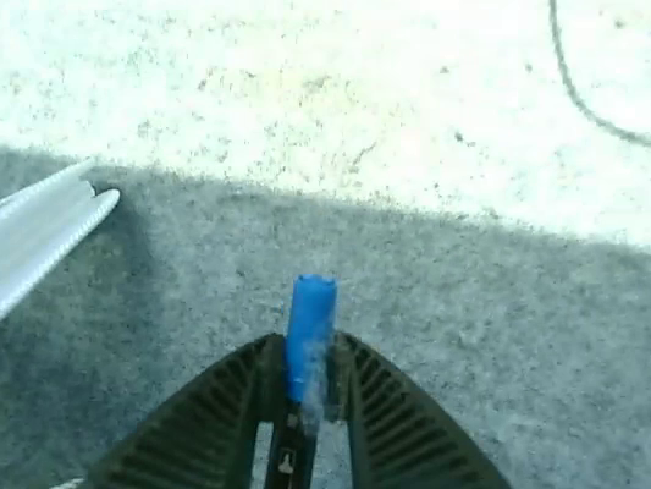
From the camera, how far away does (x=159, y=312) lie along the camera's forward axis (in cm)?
22.9

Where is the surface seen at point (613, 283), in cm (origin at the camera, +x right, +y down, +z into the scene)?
(10.1, 1.4, 19.2)

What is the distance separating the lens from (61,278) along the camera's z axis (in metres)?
0.240

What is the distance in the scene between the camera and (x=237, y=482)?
89 millimetres

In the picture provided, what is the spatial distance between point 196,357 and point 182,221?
0.056 meters

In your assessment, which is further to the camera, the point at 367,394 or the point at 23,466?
the point at 23,466

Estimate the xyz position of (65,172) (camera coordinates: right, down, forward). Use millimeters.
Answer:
(-112, -31, 240)

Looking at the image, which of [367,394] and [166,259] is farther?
[166,259]

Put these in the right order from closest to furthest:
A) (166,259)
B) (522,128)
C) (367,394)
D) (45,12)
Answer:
1. (367,394)
2. (522,128)
3. (166,259)
4. (45,12)

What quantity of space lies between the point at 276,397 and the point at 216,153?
13.8 cm

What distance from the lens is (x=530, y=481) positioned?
19.4 centimetres

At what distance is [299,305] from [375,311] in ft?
0.300

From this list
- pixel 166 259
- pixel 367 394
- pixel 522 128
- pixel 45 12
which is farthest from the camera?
pixel 45 12

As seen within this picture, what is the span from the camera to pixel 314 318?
121 millimetres

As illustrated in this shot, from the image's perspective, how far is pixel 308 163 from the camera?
0.220 m

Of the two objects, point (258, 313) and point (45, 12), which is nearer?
point (258, 313)

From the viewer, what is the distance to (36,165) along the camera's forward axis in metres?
0.247

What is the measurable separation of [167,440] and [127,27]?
0.205 metres

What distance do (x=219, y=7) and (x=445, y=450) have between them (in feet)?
0.671

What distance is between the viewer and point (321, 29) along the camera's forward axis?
22.2cm

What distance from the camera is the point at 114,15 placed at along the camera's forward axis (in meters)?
0.243

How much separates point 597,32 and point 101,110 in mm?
201

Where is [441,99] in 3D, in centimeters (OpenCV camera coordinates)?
(4.4, -5.5, 21.0)
